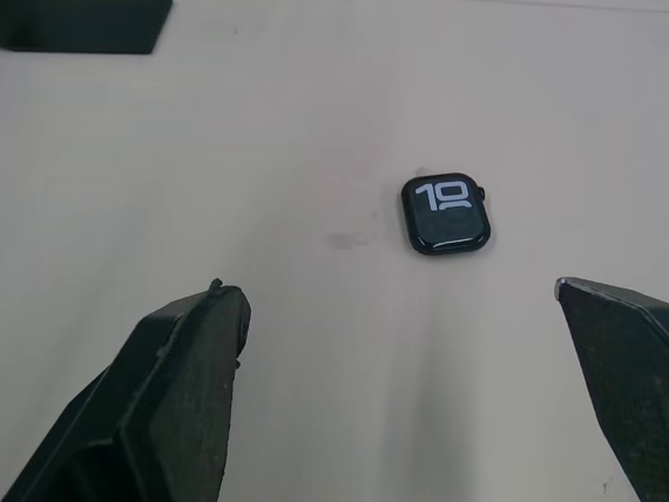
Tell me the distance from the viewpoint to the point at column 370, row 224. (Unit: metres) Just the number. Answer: 0.209
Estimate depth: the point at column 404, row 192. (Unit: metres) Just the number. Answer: 0.210
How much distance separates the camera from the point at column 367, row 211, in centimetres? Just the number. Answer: 21.3
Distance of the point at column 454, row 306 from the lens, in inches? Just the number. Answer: 7.3
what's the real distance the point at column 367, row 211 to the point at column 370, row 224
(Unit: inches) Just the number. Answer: 0.3
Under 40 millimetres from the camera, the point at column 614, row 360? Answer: No.
